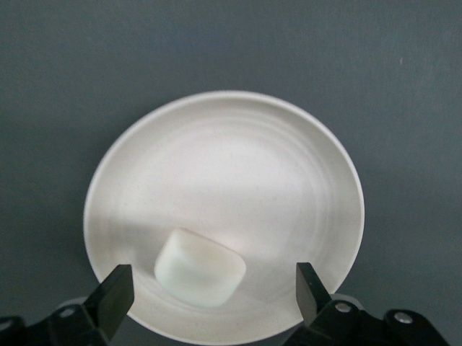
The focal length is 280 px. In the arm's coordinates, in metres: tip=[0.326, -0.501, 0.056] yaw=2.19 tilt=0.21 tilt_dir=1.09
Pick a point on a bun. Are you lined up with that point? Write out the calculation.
Bun: pixel (200, 268)
Going straight down, the gripper lands at: (212, 233)
Gap right in the picture ≈ -0.011 m
Gap up in the picture ≈ -0.030 m
Picture right, in the arm's axes = (cos(yaw), sin(yaw)) = (cos(2.19), sin(2.19)) = (-0.580, 0.814)
Picture up, in the arm's axes = (-sin(yaw), cos(yaw)) = (-0.814, -0.580)
Move = gap right * picture right + gap up * picture up = -0.011 * (-0.580, 0.814) + (-0.030) * (-0.814, -0.580) = (0.031, 0.008) m
Goal = tip + move = (0.326, -0.501) + (0.031, 0.008) = (0.357, -0.493) m
Length of the move = sqrt(0.031^2 + 0.008^2) = 0.032 m
Lined up (within 0.02 m)? 0.032 >= 0.02, so no
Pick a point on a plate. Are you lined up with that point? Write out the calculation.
Plate: pixel (224, 159)
Going straight down, the gripper lands at: (212, 233)
Gap right in the picture ≈ 0.011 m
Gap up in the picture ≈ 0.060 m
Picture right, in the arm's axes = (cos(yaw), sin(yaw)) = (cos(2.19), sin(2.19)) = (-0.580, 0.814)
Picture up, in the arm's axes = (-sin(yaw), cos(yaw)) = (-0.814, -0.580)
Move = gap right * picture right + gap up * picture up = 0.011 * (-0.580, 0.814) + 0.060 * (-0.814, -0.580) = (-0.055, -0.026) m
Goal = tip + move = (0.326, -0.501) + (-0.055, -0.026) = (0.271, -0.527) m
Length of the move = sqrt((-0.055)^2 + (-0.026)^2) = 0.061 m
Lined up (within 0.02 m)? 0.061 >= 0.02, so no
